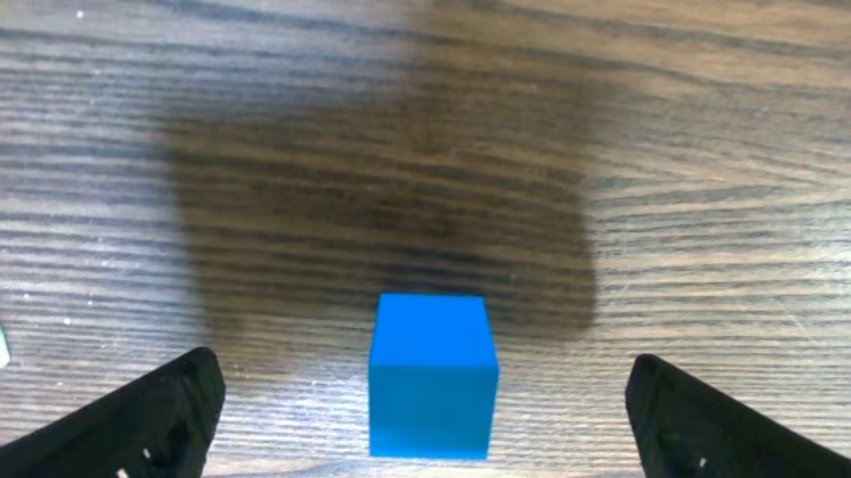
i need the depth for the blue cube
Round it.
8 cm
